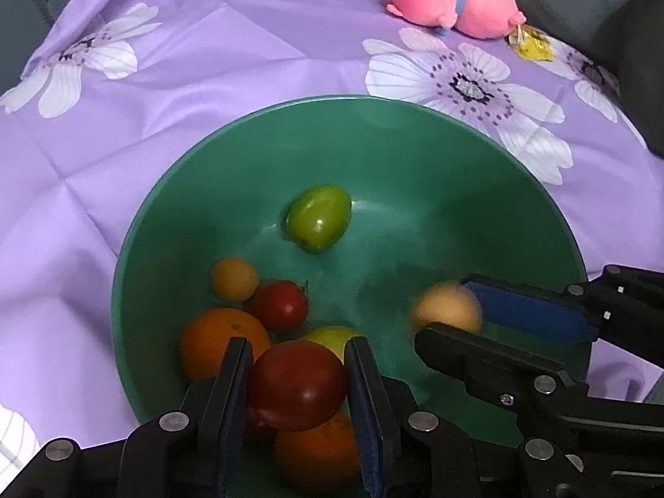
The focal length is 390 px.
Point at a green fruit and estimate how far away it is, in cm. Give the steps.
Position in the image: (320, 217)
Opposite edges: (298, 246), (339, 186)
Apparent span = √((339 − 298)² + (246 − 186)²) = 73 px
True span ≈ 4.2 cm
Depth = focal length × true span / apparent span = 390 × 4.2 / 73 = 22.4 cm
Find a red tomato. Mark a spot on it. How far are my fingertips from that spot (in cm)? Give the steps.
Where the fingertips would meet: at (301, 349), depth ≈ 13.1 cm
Red tomato: at (280, 304), depth ≈ 19.5 cm
Forward = object depth − fingertip depth = 19.5 − 13.1 = 6.4 cm
Right of the fingertips ≈ -1.0 cm
Down from the fingertips ≈ -0.6 cm
Straight-line distance = √(forward² + right² + down²) = √(6.4² + (-1.0)² + (-0.6)²) = 6.5 cm
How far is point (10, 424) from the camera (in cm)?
15.5
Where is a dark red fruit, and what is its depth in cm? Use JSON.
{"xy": [296, 389], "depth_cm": 10.0}
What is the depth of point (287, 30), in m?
0.376
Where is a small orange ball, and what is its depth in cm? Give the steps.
Position in the image: (233, 278)
Opposite edges: (216, 262), (251, 297)
Apparent span = √((251 − 216)² + (297 − 262)²) = 49 px
True span ≈ 2.7 cm
Depth = focal length × true span / apparent span = 390 × 2.7 / 49 = 21.5 cm
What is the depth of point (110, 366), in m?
0.169
